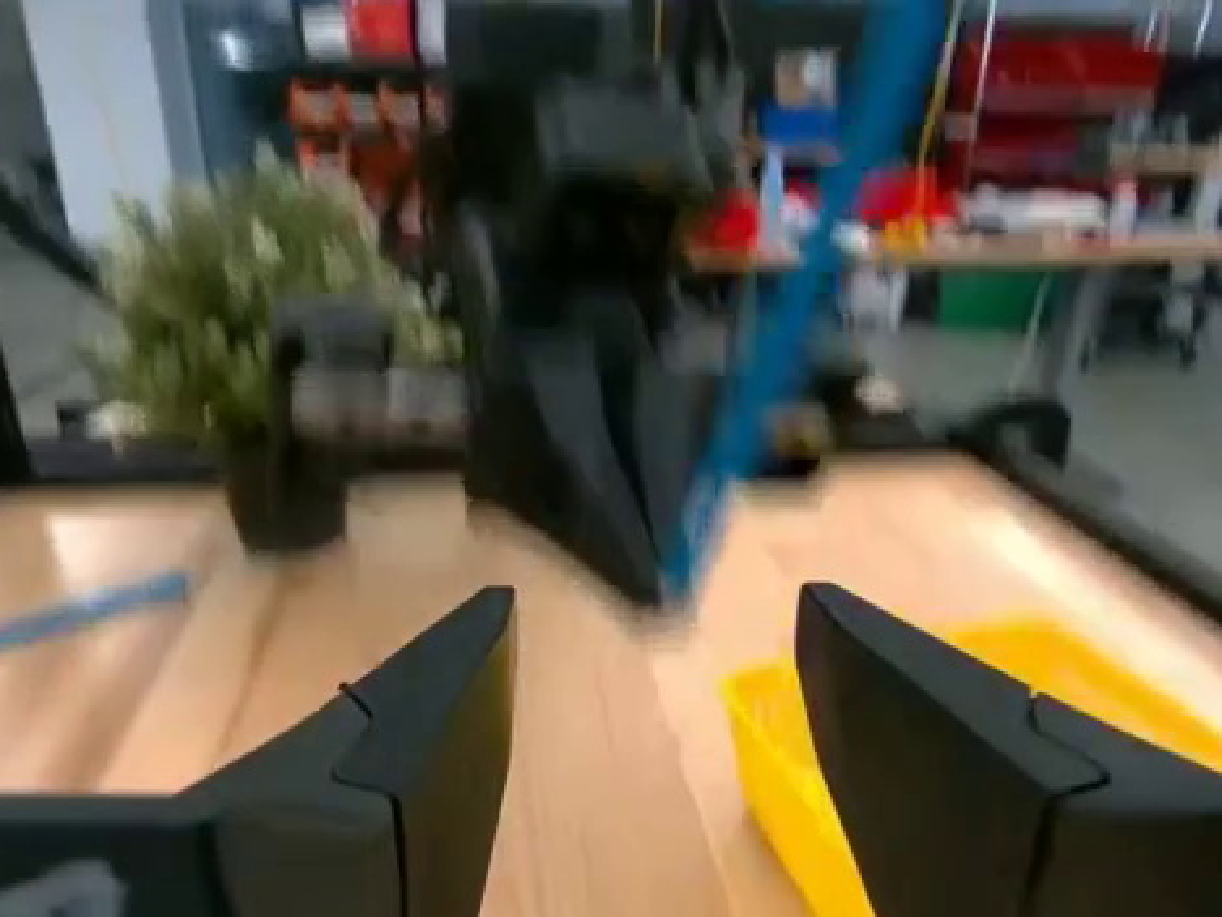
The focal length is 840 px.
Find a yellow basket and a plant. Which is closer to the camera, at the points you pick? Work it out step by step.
Yellow basket: pixel (1024, 649), depth ≈ 34.0 cm
Plant: pixel (259, 239), depth ≈ 41.9 cm
Comparison: 34.0 < 41.9
Closer: yellow basket
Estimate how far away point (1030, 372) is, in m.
3.349
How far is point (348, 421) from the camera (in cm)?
25.4
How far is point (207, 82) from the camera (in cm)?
443.4
